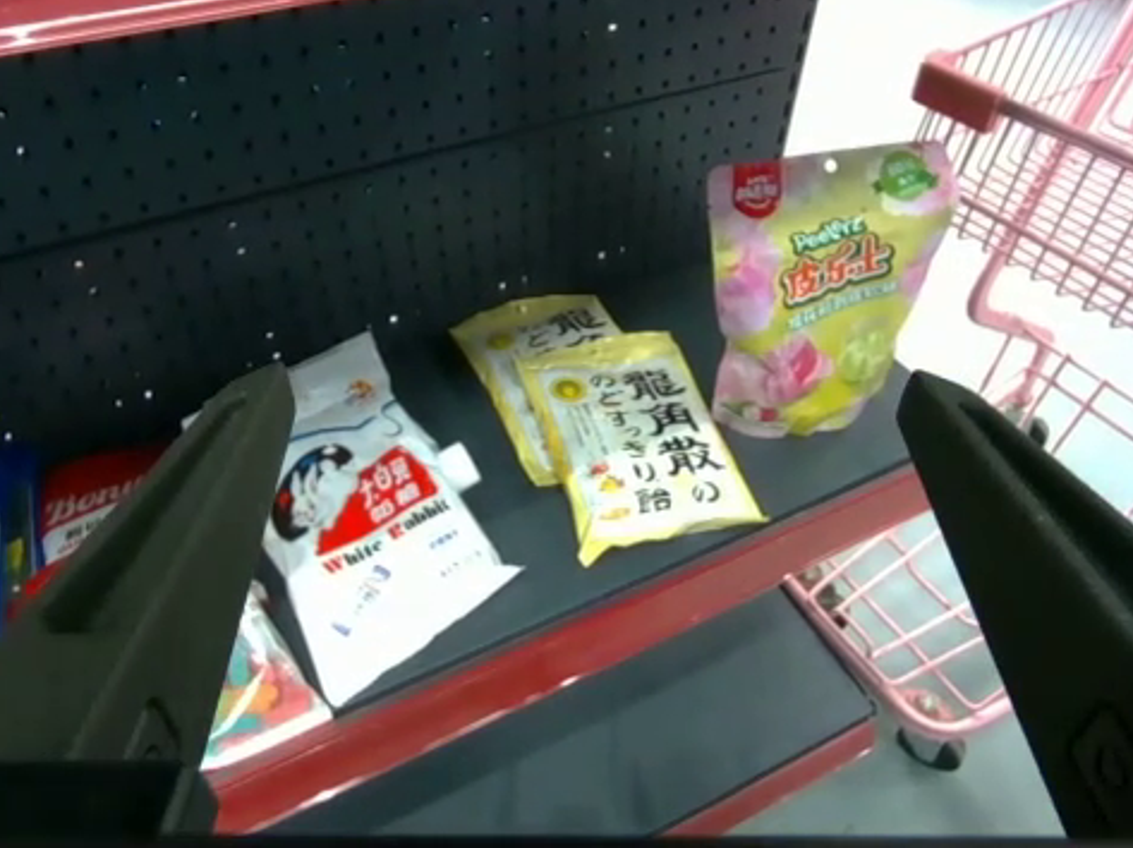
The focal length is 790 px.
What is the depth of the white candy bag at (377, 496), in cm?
49.3
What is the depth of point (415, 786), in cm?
80.2
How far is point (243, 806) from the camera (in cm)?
43.4
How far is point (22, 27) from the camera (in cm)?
16.3
